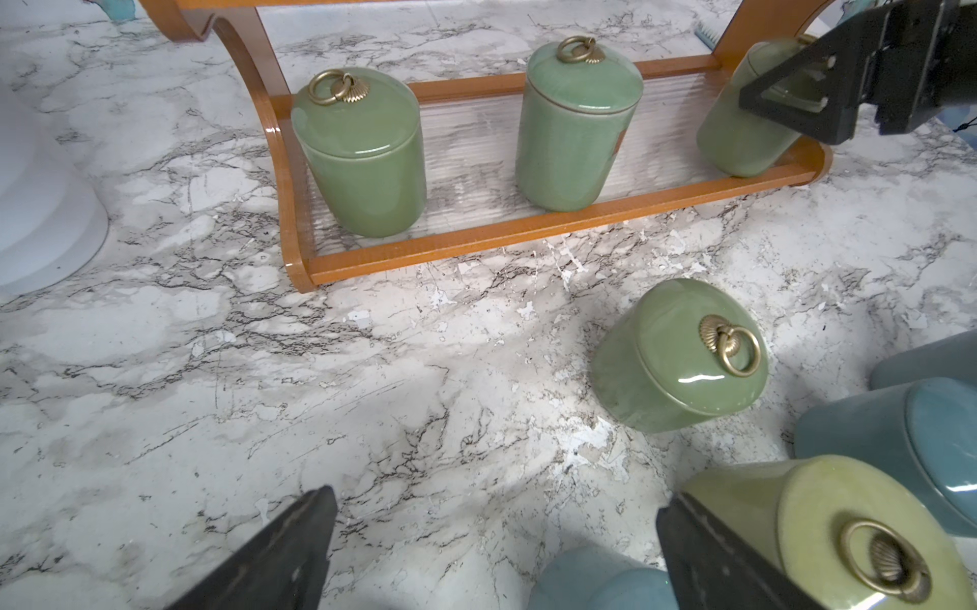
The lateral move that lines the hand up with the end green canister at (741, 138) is 20.9 cm to the right.
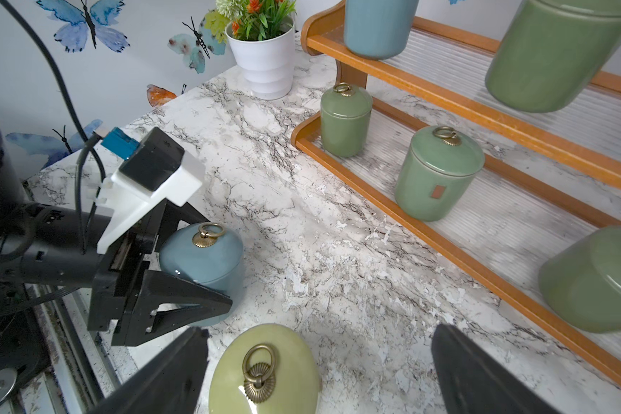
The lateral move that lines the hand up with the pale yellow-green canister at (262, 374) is 3.6 cm to the left.
